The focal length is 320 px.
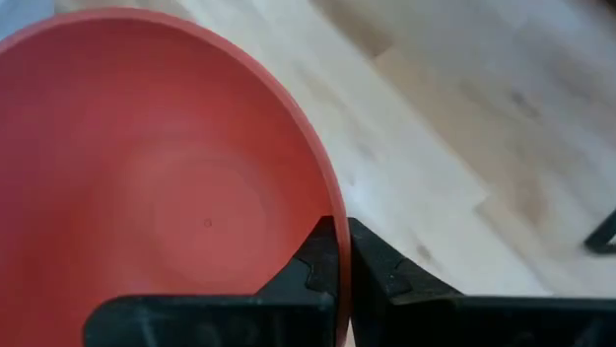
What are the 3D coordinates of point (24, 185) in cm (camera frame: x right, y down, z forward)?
(-11.2, 0.5, 12.5)

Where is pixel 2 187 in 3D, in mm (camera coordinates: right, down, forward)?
(-116, 5, 121)

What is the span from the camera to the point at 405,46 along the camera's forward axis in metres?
0.286

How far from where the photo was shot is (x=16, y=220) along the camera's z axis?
125 millimetres

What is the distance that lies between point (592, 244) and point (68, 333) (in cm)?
32.9

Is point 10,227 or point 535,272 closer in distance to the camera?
point 10,227

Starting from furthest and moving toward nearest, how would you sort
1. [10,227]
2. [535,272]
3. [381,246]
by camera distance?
1. [535,272]
2. [10,227]
3. [381,246]

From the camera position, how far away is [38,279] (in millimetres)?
128

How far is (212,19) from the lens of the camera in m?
0.295

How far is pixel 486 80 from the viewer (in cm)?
27.6

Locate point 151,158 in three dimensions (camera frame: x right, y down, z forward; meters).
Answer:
(-0.068, -0.007, 0.139)

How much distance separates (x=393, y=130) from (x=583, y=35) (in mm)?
207

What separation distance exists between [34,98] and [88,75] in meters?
0.020

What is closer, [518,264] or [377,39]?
[518,264]

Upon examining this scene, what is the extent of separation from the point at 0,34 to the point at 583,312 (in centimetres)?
33.0

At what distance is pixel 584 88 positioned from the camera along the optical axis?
0.897ft

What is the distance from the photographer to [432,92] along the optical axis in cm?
27.3

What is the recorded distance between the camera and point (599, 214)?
0.241m

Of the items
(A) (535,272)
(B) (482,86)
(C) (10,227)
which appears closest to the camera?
(C) (10,227)

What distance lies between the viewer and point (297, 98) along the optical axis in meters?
0.271

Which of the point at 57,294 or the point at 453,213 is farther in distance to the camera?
the point at 453,213

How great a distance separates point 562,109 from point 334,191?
0.925 ft

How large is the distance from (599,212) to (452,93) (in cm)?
14.5
